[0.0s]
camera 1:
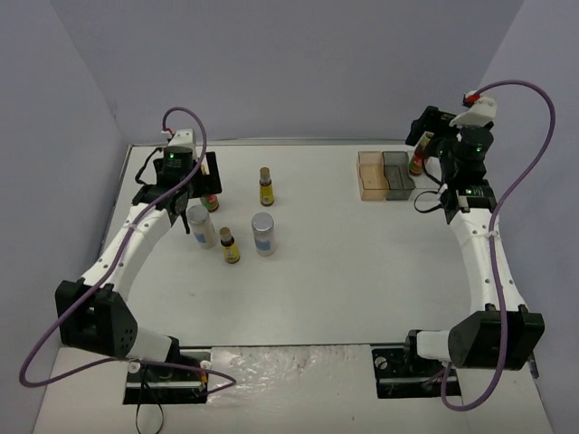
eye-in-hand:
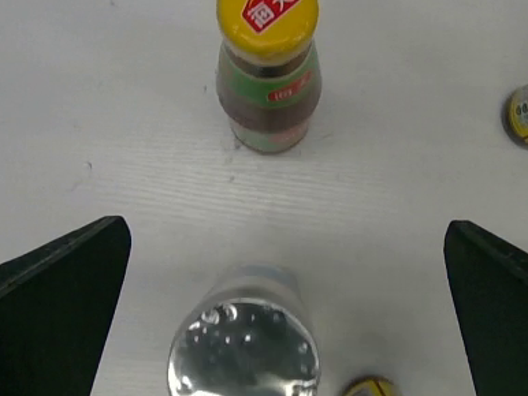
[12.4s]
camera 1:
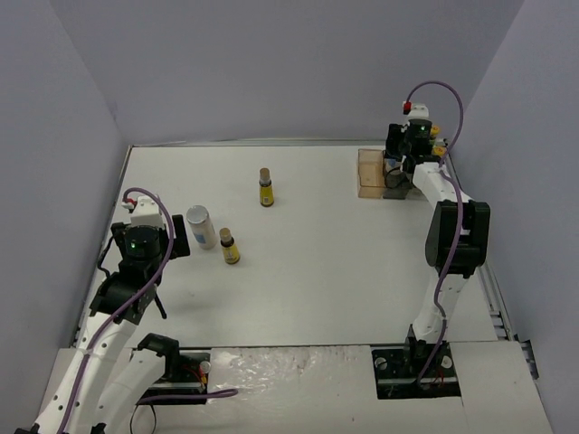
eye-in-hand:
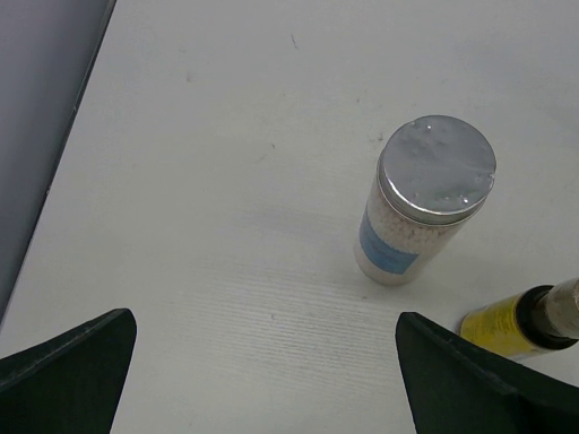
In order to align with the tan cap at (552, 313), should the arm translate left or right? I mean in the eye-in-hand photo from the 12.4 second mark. Right.
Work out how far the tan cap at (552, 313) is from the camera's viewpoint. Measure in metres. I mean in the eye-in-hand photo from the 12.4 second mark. Around 0.211 m.
